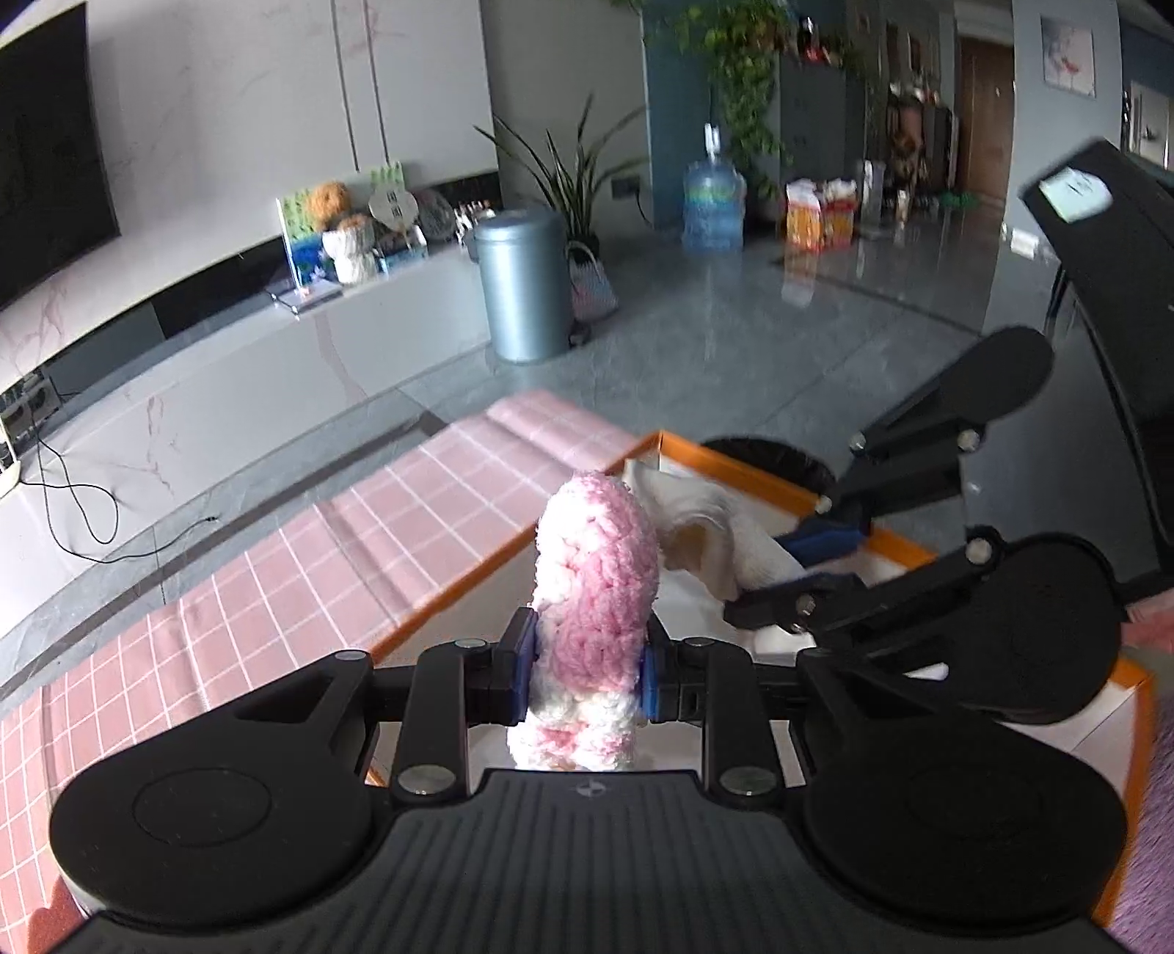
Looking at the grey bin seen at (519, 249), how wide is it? roughly 23.0 centimeters
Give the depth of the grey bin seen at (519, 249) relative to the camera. Roughly 127.7 centimeters from the viewpoint.
